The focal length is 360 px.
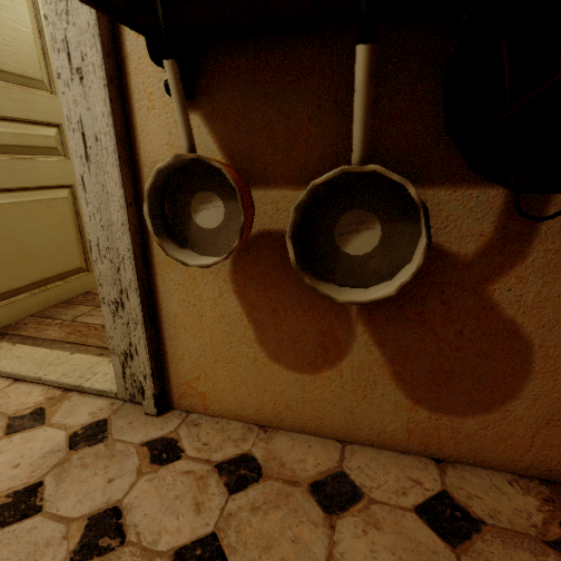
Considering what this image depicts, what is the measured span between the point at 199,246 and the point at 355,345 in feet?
1.71

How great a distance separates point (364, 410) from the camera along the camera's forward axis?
42.9 inches

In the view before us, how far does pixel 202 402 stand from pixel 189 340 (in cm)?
25

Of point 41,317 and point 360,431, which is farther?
point 41,317

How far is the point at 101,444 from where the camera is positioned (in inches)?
43.5

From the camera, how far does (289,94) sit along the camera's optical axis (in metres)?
0.90

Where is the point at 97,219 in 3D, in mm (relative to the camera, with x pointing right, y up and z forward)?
(-589, 191, 1128)

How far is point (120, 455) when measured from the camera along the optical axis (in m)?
1.06

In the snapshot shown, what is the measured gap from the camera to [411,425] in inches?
41.9

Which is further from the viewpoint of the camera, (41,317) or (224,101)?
(41,317)

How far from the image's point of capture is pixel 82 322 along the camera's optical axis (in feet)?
6.78

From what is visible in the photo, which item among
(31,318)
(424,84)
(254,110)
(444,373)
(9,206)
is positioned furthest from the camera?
(31,318)

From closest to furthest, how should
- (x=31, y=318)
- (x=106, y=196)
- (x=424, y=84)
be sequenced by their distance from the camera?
(x=424, y=84)
(x=106, y=196)
(x=31, y=318)

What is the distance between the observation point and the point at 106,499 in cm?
91

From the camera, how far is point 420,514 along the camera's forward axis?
2.92ft

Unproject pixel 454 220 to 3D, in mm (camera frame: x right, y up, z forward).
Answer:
(412, 138, 883)

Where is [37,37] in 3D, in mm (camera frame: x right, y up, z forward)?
(-1432, 1418, 2123)

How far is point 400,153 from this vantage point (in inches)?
34.4

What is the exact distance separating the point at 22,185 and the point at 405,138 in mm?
2147

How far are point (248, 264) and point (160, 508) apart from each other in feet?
2.31

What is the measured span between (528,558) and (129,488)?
1.00 meters

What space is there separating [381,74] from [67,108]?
871 mm

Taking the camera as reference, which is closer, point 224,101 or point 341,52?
point 341,52
